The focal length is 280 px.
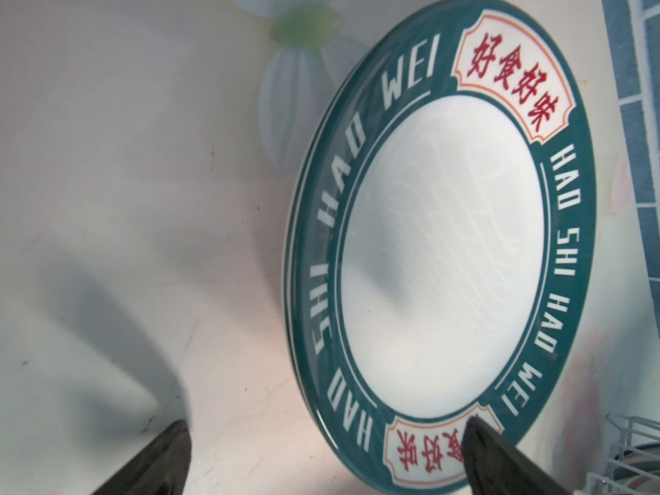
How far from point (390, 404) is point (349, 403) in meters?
0.03

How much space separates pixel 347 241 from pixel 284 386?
6.3cm

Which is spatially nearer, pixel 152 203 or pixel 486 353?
pixel 152 203

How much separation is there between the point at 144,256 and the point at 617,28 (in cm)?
37.8

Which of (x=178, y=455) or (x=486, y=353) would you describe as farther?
(x=486, y=353)

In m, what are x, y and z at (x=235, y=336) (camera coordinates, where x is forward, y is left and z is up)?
(0.103, 0.036, -0.032)

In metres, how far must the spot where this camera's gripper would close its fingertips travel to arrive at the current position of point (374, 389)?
0.04

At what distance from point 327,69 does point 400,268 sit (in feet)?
0.27

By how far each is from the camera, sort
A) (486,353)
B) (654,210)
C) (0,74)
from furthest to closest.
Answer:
1. (654,210)
2. (486,353)
3. (0,74)

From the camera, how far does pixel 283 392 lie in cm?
11.3

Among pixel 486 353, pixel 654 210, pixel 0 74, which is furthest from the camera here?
pixel 654 210

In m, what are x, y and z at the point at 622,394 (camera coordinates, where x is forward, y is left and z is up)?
(0.332, -0.358, -0.168)

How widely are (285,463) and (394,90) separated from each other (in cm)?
14.7

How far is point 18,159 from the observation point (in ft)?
0.24

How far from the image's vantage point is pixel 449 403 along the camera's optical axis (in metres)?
0.14

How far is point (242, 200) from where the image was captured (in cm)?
10.2

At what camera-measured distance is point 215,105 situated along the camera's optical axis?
0.10m

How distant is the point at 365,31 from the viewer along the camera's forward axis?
0.12 metres

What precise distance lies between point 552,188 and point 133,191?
202 millimetres

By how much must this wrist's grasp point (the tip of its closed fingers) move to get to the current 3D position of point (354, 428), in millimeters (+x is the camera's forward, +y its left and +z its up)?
(8, -12, -4)

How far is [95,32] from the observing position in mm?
81

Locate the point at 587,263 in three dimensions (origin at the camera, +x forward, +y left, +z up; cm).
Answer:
(17.2, -15.7, -1.0)

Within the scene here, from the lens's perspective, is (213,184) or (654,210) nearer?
(213,184)

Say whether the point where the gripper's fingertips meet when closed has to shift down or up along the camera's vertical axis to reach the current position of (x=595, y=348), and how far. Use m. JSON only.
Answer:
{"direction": "down", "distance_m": 0.037}

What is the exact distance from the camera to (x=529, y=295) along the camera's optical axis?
0.17m

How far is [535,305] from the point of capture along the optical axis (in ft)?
0.56

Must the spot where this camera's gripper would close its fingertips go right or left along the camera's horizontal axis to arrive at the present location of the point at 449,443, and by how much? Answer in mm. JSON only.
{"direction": "right", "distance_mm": 61}
